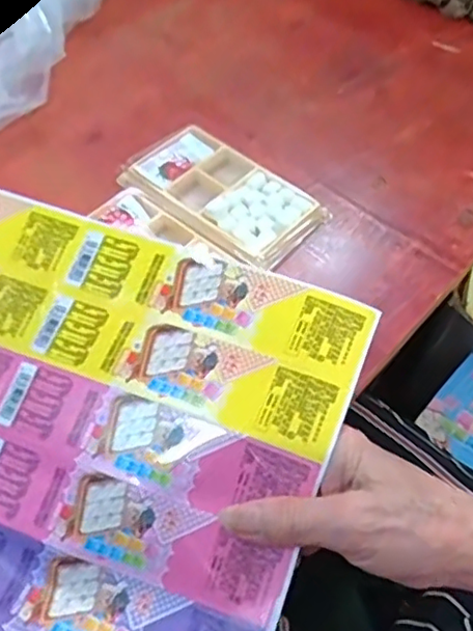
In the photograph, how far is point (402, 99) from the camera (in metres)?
0.53

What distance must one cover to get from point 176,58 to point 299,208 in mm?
210

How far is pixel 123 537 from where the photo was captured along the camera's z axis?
0.32 meters

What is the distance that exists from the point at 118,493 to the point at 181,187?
0.754 feet

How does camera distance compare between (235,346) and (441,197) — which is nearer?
(235,346)

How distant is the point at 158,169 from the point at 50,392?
0.635 ft

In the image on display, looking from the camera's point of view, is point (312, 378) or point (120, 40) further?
point (120, 40)

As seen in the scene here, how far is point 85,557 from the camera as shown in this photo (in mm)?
319

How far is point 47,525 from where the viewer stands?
326mm

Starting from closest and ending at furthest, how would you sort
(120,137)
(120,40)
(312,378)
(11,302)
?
(312,378) → (11,302) → (120,137) → (120,40)

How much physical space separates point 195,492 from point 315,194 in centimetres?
25.2

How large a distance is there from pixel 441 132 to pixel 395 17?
6.70 inches

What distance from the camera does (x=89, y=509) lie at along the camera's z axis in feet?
1.05

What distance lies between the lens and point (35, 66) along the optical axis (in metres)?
0.49

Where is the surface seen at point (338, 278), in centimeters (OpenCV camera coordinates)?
(6.9, -2.5, 43.2)

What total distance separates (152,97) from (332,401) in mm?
338

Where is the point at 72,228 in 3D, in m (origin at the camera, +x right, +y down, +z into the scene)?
(-0.093, -0.050, 0.377)

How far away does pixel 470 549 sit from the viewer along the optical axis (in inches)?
11.01

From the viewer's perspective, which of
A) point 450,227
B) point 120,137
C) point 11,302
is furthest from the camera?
point 120,137

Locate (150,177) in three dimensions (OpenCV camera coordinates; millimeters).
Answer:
(-61, -99, 465)

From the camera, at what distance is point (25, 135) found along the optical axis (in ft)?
1.69

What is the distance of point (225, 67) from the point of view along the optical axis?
1.844 feet
